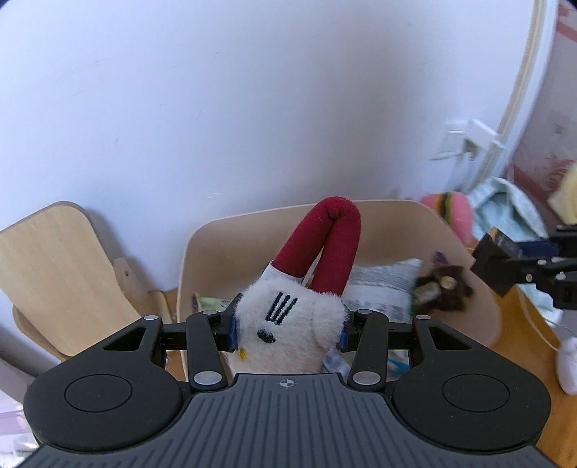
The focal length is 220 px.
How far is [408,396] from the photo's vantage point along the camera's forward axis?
0.04m

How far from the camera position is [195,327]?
82 millimetres

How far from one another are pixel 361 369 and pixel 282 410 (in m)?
0.03

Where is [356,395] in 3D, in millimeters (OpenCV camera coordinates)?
(19, 43, 49)

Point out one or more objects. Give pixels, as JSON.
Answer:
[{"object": "white plush toy", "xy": [289, 324]}]

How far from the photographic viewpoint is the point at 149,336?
0.07m

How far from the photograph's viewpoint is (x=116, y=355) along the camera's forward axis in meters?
0.05

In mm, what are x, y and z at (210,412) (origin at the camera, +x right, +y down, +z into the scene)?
(-20, 44, 42)

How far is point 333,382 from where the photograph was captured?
5.5 cm

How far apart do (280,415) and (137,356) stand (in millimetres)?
52

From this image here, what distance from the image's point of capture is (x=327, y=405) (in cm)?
4.6

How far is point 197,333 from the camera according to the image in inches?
3.09

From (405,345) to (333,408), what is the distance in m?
0.06

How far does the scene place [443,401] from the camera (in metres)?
0.04

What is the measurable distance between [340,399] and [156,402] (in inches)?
1.98
